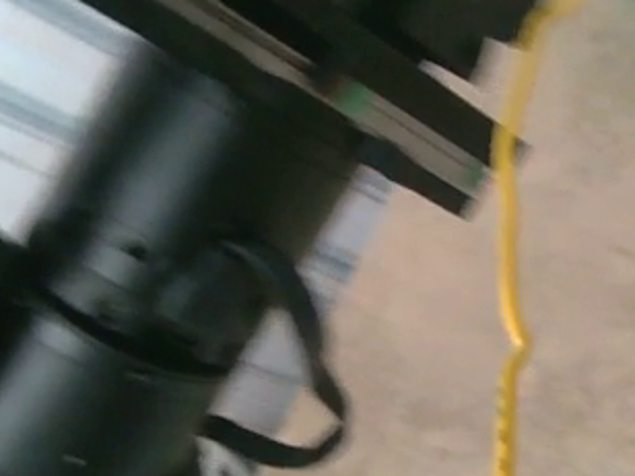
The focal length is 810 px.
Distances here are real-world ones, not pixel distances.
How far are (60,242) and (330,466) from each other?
40.2cm

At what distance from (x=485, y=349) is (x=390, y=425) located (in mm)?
88

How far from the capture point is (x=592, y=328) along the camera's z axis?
38.4 centimetres

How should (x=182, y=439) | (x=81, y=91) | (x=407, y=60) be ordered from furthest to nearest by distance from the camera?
1. (x=81, y=91)
2. (x=182, y=439)
3. (x=407, y=60)

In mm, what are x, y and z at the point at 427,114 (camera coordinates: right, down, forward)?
(22, -24, 161)

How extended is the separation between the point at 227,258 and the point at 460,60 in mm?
60

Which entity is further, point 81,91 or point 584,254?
point 81,91

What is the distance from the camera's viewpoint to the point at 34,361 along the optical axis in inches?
6.60

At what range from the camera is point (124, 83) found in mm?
166

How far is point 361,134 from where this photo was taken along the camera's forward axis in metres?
0.161

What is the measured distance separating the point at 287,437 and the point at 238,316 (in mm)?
450

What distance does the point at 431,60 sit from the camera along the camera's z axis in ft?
0.531

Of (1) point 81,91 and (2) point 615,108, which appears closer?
(2) point 615,108

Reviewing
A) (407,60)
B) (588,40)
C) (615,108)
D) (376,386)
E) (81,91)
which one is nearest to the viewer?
(407,60)

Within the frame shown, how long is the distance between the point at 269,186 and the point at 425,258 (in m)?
0.390

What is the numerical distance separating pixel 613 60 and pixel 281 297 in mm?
357

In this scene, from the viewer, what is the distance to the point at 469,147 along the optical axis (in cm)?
16.7

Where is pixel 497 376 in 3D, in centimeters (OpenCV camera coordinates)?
(9.8, 7.5, 43.0)

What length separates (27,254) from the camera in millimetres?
173

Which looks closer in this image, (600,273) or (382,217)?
(600,273)

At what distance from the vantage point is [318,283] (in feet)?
2.232

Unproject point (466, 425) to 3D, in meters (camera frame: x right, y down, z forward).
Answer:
(0.082, 0.103, 0.435)

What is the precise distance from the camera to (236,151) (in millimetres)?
157
